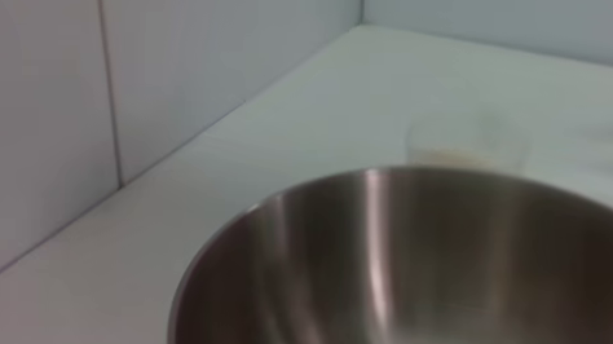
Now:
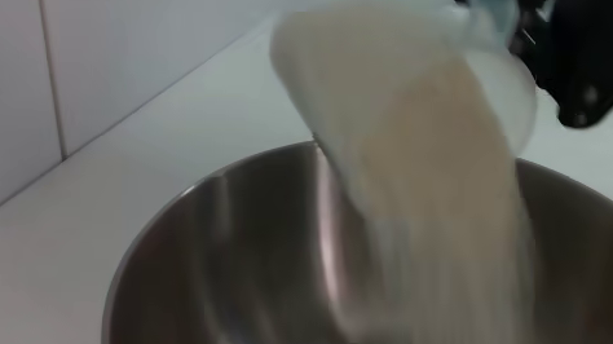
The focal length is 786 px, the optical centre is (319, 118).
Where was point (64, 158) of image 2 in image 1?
[121, 186]
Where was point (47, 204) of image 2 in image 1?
[107, 227]
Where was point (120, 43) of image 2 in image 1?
[177, 77]
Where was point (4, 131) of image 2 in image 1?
[70, 156]
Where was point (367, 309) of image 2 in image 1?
[414, 331]
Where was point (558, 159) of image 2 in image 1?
[596, 196]
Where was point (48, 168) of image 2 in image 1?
[107, 194]
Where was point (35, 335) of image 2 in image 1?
out of view
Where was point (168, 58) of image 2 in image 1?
[219, 94]
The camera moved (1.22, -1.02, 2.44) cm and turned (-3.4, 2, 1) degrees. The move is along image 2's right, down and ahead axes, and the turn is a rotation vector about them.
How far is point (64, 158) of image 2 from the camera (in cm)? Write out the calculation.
Match in image 1: (121, 186)
Lens distortion: small
With the camera's turn undone = (121, 186) rotated by (3.4, -2, -1) degrees = (93, 143)
Shift in x = 93 - 64 = 29 px
Pixels from centre = 93 - 319 = -226 px
Depth = (focal length · move right - pixels from centre · move ahead) / shift = (786 · 1.22 - (-226) · 2.44) / 29 = (958.92 - (-551.44)) / 29 = 1510.36 / 29 = 52.1 cm
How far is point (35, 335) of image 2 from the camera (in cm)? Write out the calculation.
Match in image 1: out of view, so can't triangulate
Depth by eye ≈ 38.9 cm
